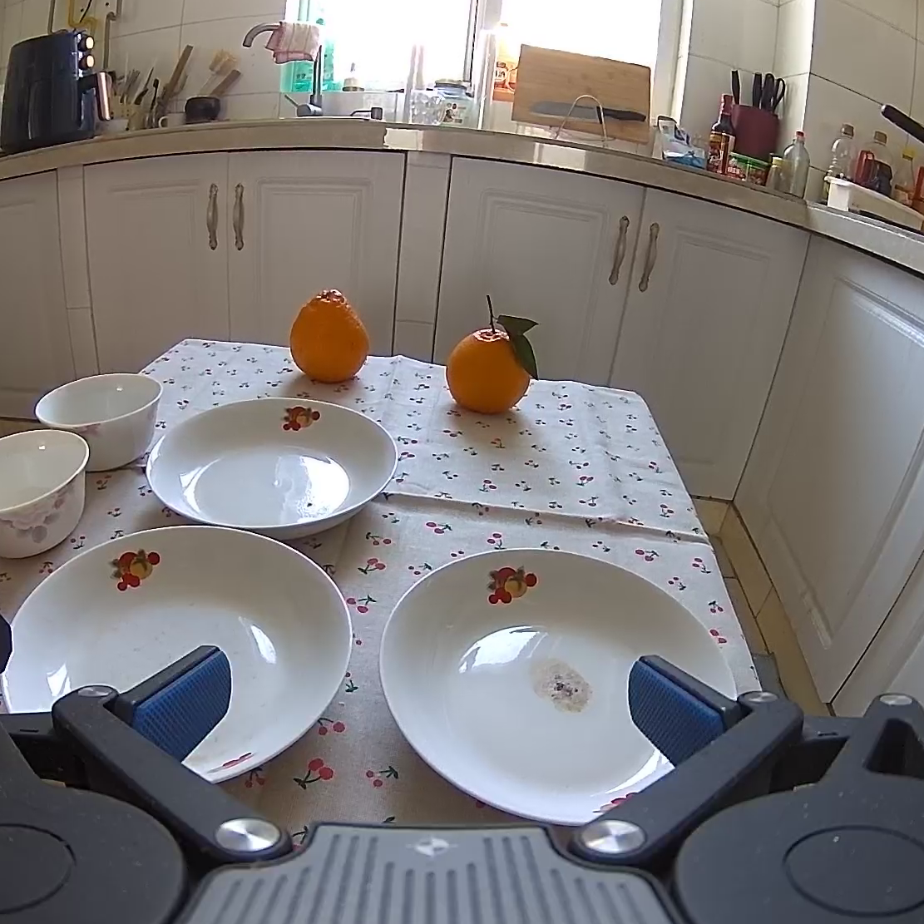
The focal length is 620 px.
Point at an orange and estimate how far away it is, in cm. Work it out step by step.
Location: (329, 342)
Edge pixels: (295, 364), (359, 318)
Apparent size = sqrt((359 - 295)^2 + (364 - 318)^2) = 79 px
Real size ≈ 8.1 cm
Depth = focal length * real size / apparent size = 620 * 8.1 / 79 = 63.6 cm
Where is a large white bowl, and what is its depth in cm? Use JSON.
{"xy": [510, 654], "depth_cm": 33.0}
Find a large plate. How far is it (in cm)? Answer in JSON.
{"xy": [135, 601], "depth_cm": 32.8}
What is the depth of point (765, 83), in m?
1.152
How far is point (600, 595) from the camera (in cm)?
35.5
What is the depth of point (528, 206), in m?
1.089
